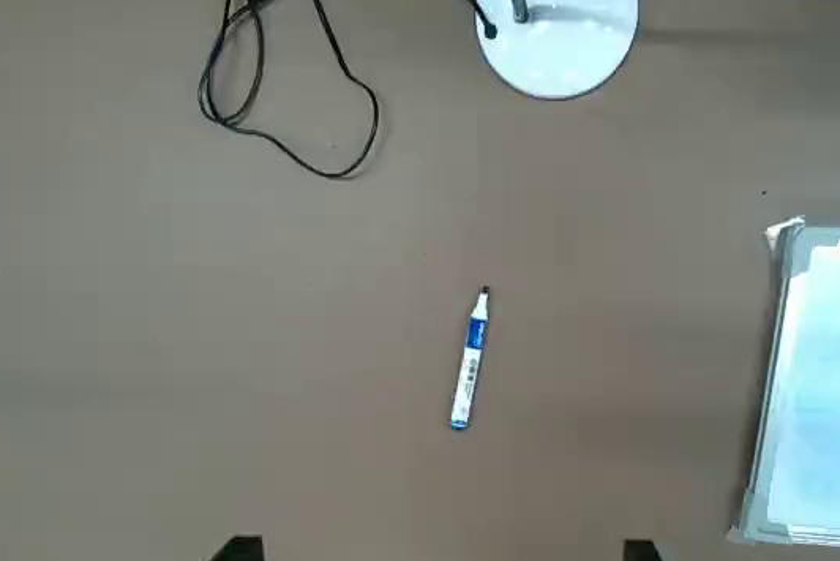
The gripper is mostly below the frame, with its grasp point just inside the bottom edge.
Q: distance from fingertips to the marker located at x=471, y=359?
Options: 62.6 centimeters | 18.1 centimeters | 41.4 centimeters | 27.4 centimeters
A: 41.4 centimeters
